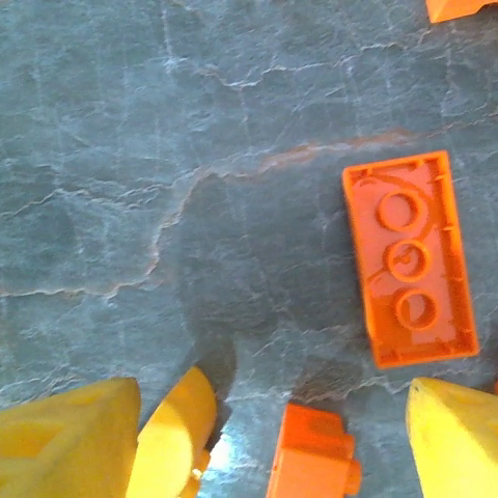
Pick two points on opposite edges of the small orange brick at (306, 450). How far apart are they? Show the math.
Physical size ≈ 2.2 cm
Edge pixels: (276, 450), (353, 450)
Apparent size = 353 − 276 = 77 px
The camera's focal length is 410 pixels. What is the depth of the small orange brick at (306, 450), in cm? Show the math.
Distance = focal length × physical size ÷ apparent size = 410 × 2.2 ÷ 77 = 11.7 cm
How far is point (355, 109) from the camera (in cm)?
13.9
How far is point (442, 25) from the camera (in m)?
0.137
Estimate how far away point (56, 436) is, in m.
0.066
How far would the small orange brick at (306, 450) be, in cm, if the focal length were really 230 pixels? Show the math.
Distance = focal length × physical size ÷ apparent size = 230 × 2.2 ÷ 77 = 6.6 cm
